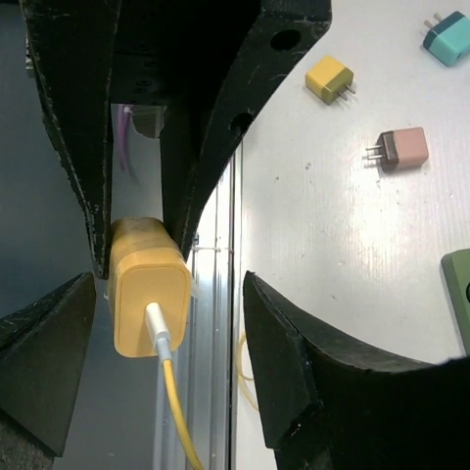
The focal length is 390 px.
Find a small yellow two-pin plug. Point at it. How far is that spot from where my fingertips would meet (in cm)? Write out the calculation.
Where the fingertips would meet: pixel (167, 280), depth ≈ 14.9 cm
Small yellow two-pin plug: pixel (328, 78), depth ≈ 47.4 cm
Ahead = object depth - fingertip depth = 47.4 - 14.9 = 32.5 cm
Right of the fingertips ≈ 18.8 cm
Down from the fingertips ≈ -21.0 cm
Distance = √(ahead² + right² + down²) = √(32.5² + 18.8² + (-21.0)²) = 43.0 cm
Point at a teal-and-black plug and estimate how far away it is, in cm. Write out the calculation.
Location: (450, 39)
Edges: (437, 23), (467, 53)
Size in the image = √((467 - 437)² + (53 - 23)²) = 42 px
Actual size ≈ 4.9 cm
Distance from the camera = focal length × actual size / size in the image = 390 × 4.9 / 42 = 45.5 cm
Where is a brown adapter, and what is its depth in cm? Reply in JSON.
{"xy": [150, 273], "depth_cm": 11.8}
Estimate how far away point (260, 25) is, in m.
0.085
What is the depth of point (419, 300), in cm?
42.2
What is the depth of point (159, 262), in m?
0.118
